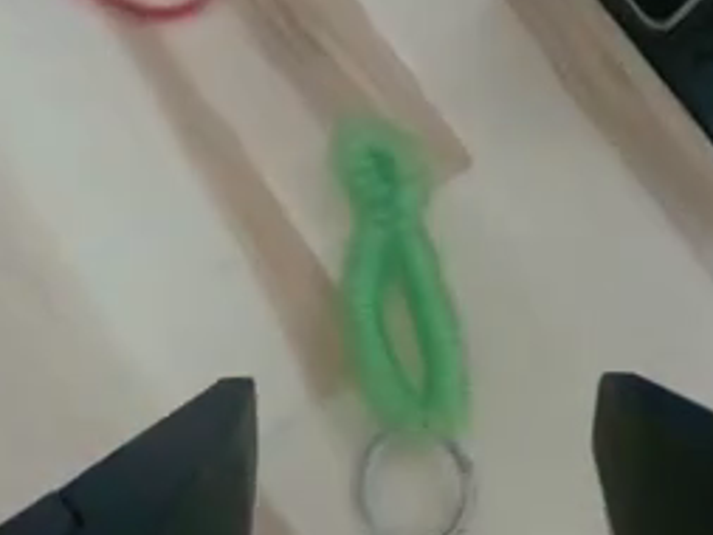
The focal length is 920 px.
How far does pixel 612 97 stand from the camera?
0.222 m

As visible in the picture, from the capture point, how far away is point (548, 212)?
20.9 cm

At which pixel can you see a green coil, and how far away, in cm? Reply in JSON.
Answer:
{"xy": [395, 291], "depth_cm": 19.4}

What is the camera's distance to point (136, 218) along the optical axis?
19.3cm

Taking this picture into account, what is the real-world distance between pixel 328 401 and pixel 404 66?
0.081 metres

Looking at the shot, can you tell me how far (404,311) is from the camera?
19.3cm

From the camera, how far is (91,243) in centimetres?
19.0

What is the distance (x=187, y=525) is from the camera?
74 millimetres

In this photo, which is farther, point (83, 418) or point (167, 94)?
point (167, 94)

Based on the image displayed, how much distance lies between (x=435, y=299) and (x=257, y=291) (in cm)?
3.7

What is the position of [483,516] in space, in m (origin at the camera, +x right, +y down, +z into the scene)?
(0.026, 0.051, 0.186)

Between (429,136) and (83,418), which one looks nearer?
(83,418)

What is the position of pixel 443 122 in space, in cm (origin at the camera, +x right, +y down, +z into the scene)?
(2.0, -3.4, 21.2)

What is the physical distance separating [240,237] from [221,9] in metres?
0.056

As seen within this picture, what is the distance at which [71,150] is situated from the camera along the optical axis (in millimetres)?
196

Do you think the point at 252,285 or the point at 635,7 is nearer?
the point at 252,285

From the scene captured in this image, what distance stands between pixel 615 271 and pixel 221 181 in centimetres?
9.1

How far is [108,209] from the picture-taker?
0.633 feet

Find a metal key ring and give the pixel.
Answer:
(410, 494)
